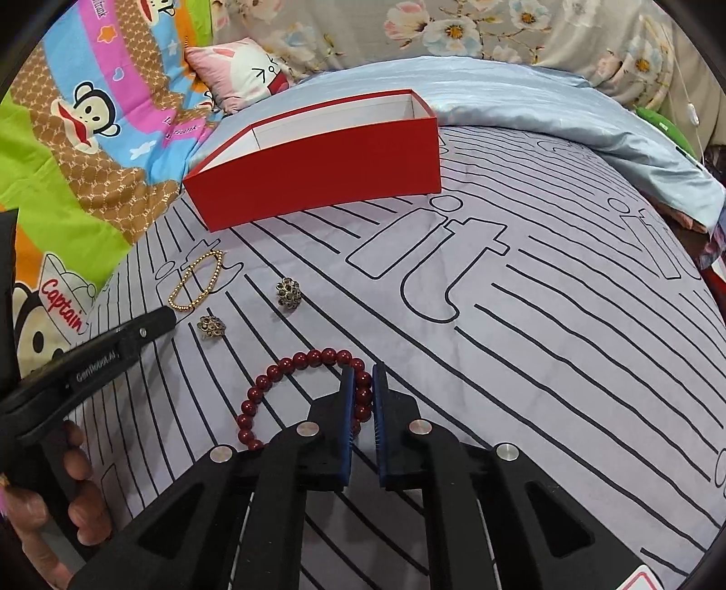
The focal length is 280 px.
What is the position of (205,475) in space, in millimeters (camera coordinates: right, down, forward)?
(-40, 42, 52)

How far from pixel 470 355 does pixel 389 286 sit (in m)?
0.06

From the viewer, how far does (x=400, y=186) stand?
8.42 inches

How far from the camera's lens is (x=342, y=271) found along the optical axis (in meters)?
0.18

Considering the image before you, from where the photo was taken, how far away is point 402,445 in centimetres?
7.0

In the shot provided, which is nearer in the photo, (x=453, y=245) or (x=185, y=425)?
(x=185, y=425)

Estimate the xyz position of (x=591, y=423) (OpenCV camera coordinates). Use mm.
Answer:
(103, 53, 88)

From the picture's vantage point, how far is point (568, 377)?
0.345ft

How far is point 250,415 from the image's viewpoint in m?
0.13

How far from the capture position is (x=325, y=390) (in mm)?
131

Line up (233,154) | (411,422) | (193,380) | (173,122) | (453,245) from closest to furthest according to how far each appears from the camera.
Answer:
(411,422)
(193,380)
(453,245)
(233,154)
(173,122)

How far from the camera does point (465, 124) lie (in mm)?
316

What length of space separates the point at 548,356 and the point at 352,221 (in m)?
0.16

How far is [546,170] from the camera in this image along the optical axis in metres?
0.22

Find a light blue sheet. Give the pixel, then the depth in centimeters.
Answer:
[544, 105], 31.6 centimeters

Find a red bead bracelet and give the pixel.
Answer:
[290,386]

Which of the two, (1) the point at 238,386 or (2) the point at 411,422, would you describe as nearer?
(2) the point at 411,422

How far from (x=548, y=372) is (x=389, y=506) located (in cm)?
9.3

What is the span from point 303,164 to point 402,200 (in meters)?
0.09
